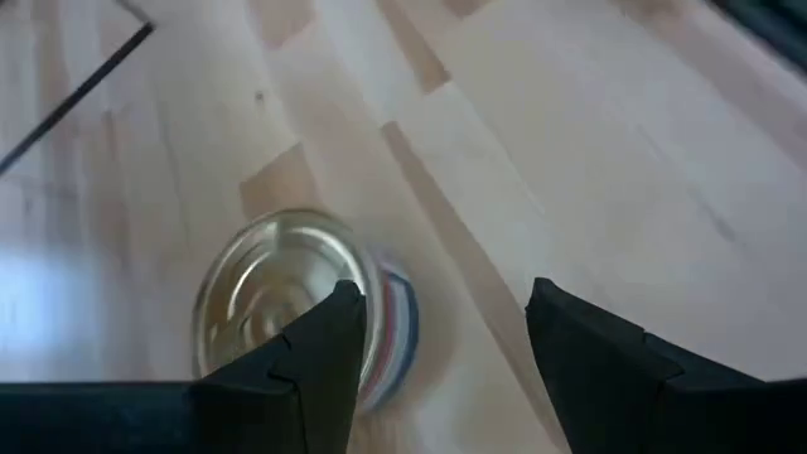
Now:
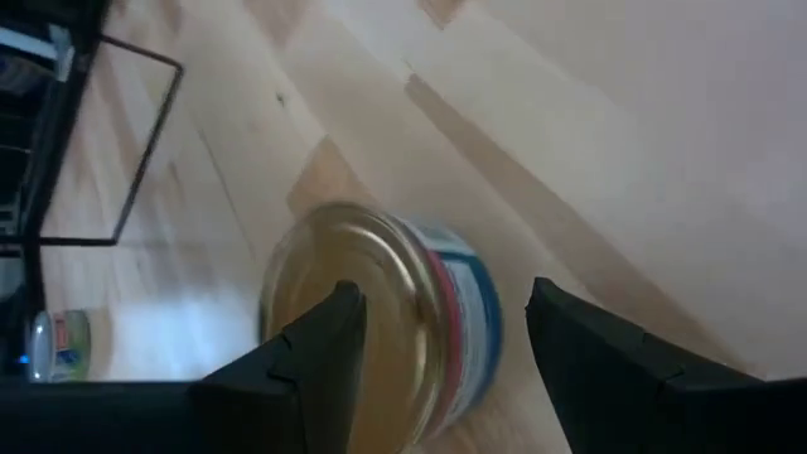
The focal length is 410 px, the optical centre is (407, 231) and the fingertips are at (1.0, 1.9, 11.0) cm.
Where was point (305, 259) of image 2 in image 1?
[264, 250]
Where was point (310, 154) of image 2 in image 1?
[277, 155]
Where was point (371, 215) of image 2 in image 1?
[343, 227]
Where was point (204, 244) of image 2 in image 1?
[126, 205]
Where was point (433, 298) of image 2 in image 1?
[379, 309]
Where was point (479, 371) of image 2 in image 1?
[393, 375]
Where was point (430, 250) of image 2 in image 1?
[382, 269]
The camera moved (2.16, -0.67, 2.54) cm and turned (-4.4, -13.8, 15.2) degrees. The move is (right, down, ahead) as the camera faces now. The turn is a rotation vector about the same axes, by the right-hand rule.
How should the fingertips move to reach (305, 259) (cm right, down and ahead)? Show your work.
Same point in image 1: (264, 250)
Lens distortion: small
Without the rotation = (264, 250) rotated by (4.4, 13.8, -15.2) degrees = (373, 241)
Shift in x = 373 - 305 = 68 px
Pixels from centre = 373 - 407 = -34 px
Depth = (focal length * move right - pixels from centre * move ahead) / shift = (410 * 2.16 - (-34) * 2.54) / 68 = (885.6 - (-86.36)) / 68 = 971.96 / 68 = 14.3 cm
Right of the camera = (x - centre x) * depth / focal length = (305 - 407) * 14.3 / 410 = -3.6 cm
Down from the camera = (y - centre y) * depth / focal length = (259 - 231) * 14.3 / 410 = 1.0 cm
From the fingertips = (right, down, depth) - fingertips = (-3.6, 1.0, 14.3) - (1.0, 1.9, 11.0) = (-4.6, -0.9, 3.3) cm
Would the fingertips close on that exact spot? no
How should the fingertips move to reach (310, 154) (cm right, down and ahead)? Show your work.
Same point in image 1: (277, 155)
Lens distortion: small
Without the rotation = (277, 155) rotated by (4.4, 13.8, -15.2) degrees = (359, 150)
Shift in x = 359 - 310 = 49 px
Pixels from centre = 359 - 407 = -48 px
Depth = (focal length * move right - pixels from centre * move ahead) / shift = (410 * 2.16 - (-48) * 2.54) / 49 = (885.6 - (-121.92)) / 49 = 1007.52 / 49 = 20.6 cm
Right of the camera = (x - centre x) * depth / focal length = (310 - 407) * 20.6 / 410 = -4.9 cm
Down from the camera = (y - centre y) * depth / focal length = (154 - 231) * 20.6 / 410 = -3.9 cm
From the fingertips = (right, down, depth) - fingertips = (-4.9, -3.9, 20.6) - (1.0, 1.9, 11.0) = (-5.9, -5.8, 9.6) cm
Would the fingertips close on that exact spot? no
